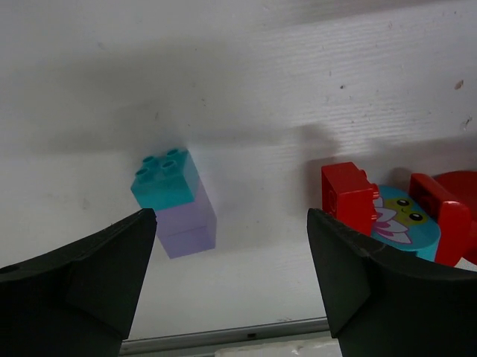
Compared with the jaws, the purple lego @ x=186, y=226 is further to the left in the image.
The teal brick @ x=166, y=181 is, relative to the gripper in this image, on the left.
